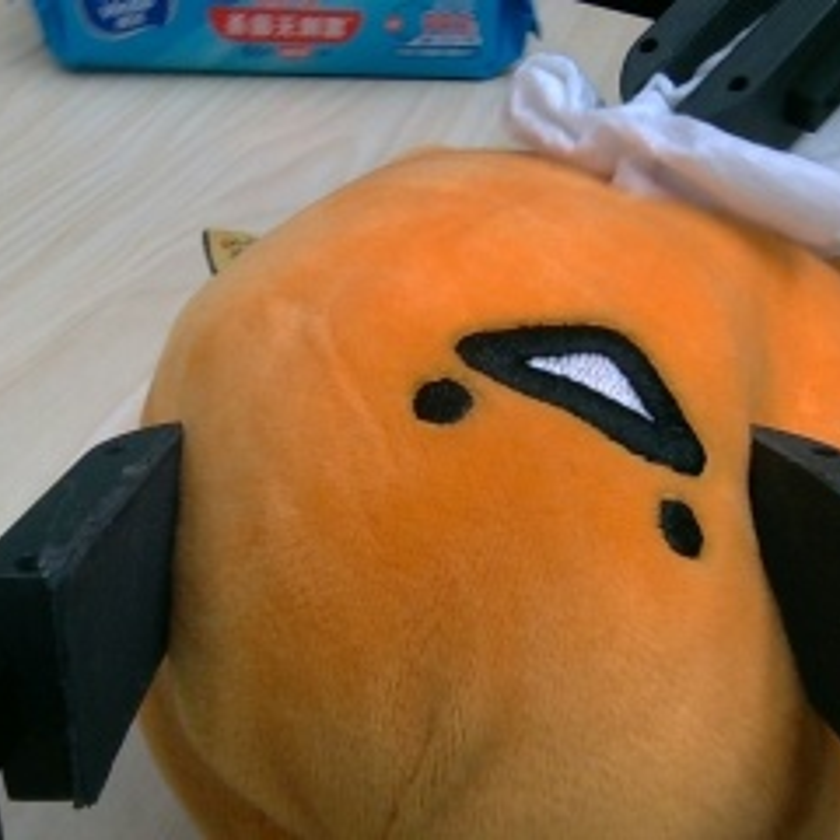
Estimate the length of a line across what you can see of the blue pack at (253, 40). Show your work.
True span ≈ 19.6 cm
Edge pixels: (47, 40), (523, 40)
Apparent span = 523 - 47 = 476 px
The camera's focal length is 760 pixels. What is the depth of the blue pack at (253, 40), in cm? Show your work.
Distance from the camera = focal length × true span / apparent span = 760 × 19.6 / 476 = 31.3 cm
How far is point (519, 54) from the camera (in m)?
0.336
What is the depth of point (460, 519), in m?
0.067
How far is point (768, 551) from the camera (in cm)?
7.4
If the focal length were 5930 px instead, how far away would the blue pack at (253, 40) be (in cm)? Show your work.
Distance from the camera = focal length × true span / apparent span = 5930 × 19.6 / 476 = 244.2 cm
